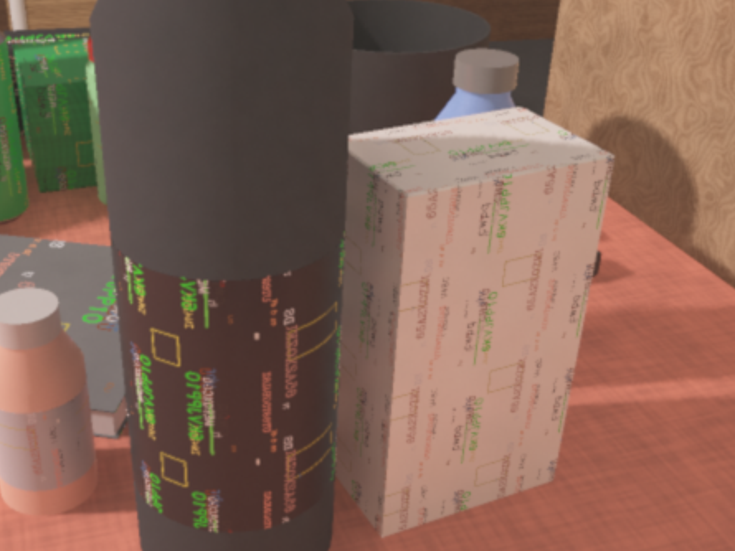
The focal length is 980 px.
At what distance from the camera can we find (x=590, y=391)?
550 mm

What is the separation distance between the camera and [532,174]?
383 millimetres

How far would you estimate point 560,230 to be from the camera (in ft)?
1.327

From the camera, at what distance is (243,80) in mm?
295

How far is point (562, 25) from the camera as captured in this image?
3.673 feet

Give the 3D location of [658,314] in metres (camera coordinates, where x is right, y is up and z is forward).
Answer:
(0.179, -0.024, 0.626)

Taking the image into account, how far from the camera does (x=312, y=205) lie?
33.0 cm

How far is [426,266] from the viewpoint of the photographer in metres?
0.378

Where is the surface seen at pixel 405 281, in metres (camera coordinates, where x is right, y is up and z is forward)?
(0.014, -0.002, 0.377)

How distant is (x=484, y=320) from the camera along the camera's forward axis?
40.8 cm

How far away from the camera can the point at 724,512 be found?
47.1 centimetres

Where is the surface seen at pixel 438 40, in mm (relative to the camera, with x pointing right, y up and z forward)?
(64, 215, 910)
